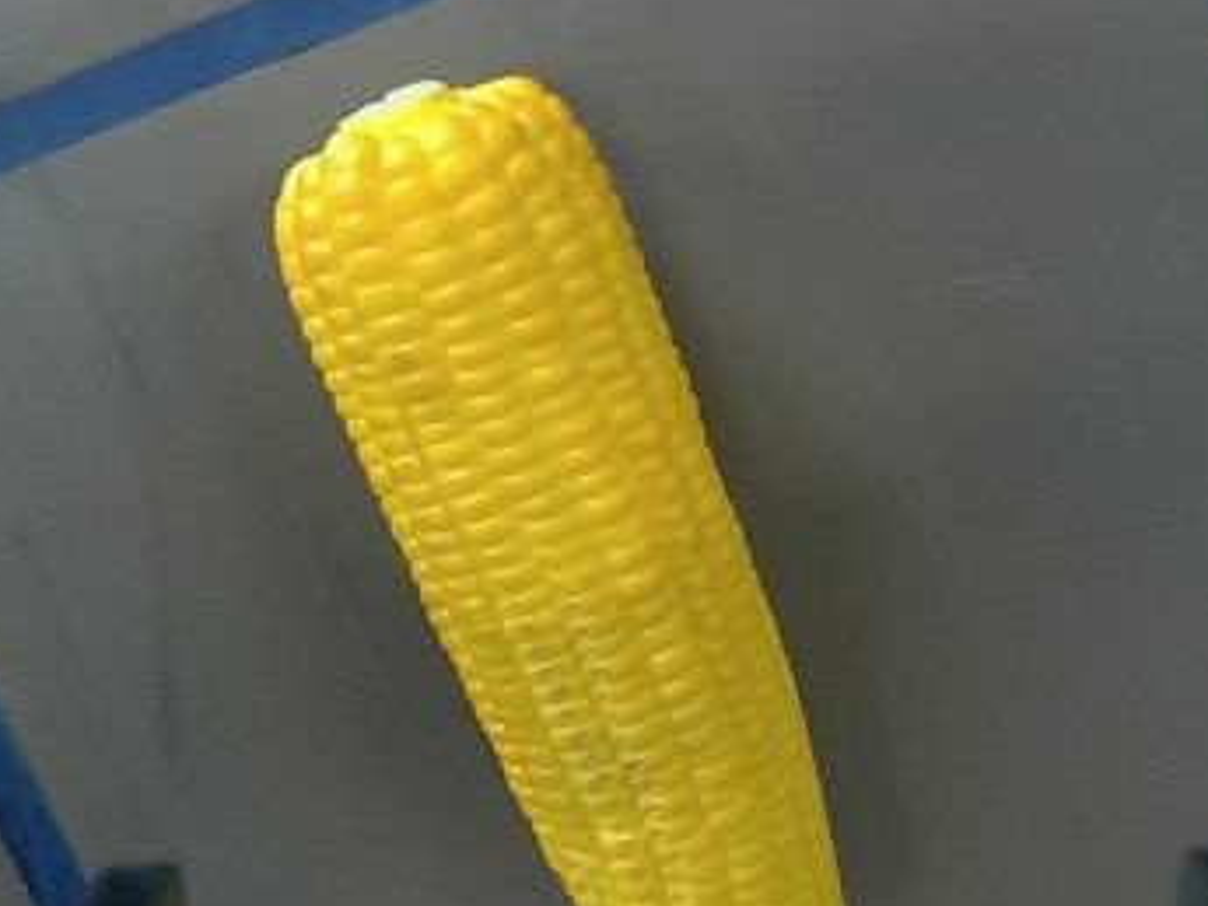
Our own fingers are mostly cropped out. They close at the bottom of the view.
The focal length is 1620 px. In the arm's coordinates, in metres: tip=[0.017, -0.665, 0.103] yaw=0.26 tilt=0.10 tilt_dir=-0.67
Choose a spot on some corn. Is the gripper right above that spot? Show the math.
Corn: pixel (554, 592)
Where the gripper would land: (601, 633)
Gap right in the image ≈ -0.007 m
Gap up in the image ≈ 0.006 m
Image right, in the arm's axes = (cos(yaw), sin(yaw)) = (cos(0.26), sin(0.26)) = (0.966, 0.257)
Image up, in the arm's axes = (-sin(yaw), cos(yaw)) = (-0.257, 0.966)
Move = gap right * image right + gap up * image up = -0.007 * (0.966, 0.257) + 0.006 * (-0.257, 0.966) = (-0.008, 0.004) m
New position = tip + move = (0.017, -0.665) + (-0.008, 0.004) = (0.009, -0.661) m
Distance to move = sqrt((-0.008)^2 + 0.004^2) = 0.009 m
Lined up (within 0.02 m)? 0.009 < 0.02, so yes
